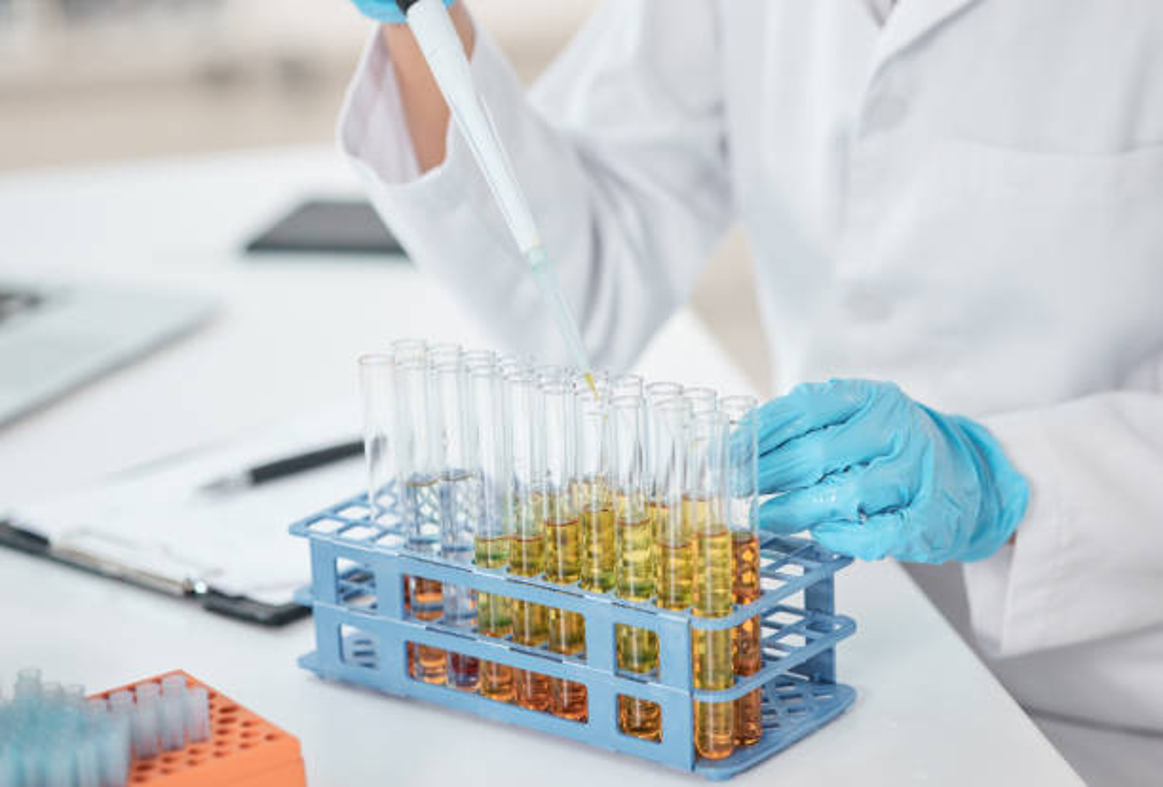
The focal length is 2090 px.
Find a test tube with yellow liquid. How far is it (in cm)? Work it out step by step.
Location: (711, 578)
Edges: (707, 415), (715, 757)
Apparent size = sqrt((715 - 707)^2 + (757 - 415)^2) = 342 px
Actual size: about 14.2 cm
Distance from the camera = focal length * actual size / apparent size = 2090 * 14.2 / 342 = 86.8 cm
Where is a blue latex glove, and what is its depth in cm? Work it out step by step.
Location: (884, 476)
Edges: (759, 440), (1025, 512)
Apparent size = sqrt((1025 - 759)^2 + (512 - 440)^2) = 276 px
Actual size: about 12.9 cm
Distance from the camera = focal length * actual size / apparent size = 2090 * 12.9 / 276 = 97.7 cm
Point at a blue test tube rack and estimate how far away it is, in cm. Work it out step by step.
Location: (386, 632)
Edges: (303, 597), (854, 692)
Apparent size = sqrt((854 - 303)^2 + (692 - 597)^2) = 559 px
Actual size: about 24.8 cm
Distance from the camera = focal length * actual size / apparent size = 2090 * 24.8 / 559 = 92.7 cm
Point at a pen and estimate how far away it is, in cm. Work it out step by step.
Location: (284, 468)
Edges: (202, 491), (362, 445)
Apparent size = sqrt((362 - 202)^2 + (491 - 445)^2) = 166 px
Actual size: about 9.6 cm
Distance from the camera = focal length * actual size / apparent size = 2090 * 9.6 / 166 = 120.9 cm
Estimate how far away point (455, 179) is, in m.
1.16
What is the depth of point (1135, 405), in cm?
109.2
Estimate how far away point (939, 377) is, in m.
1.20
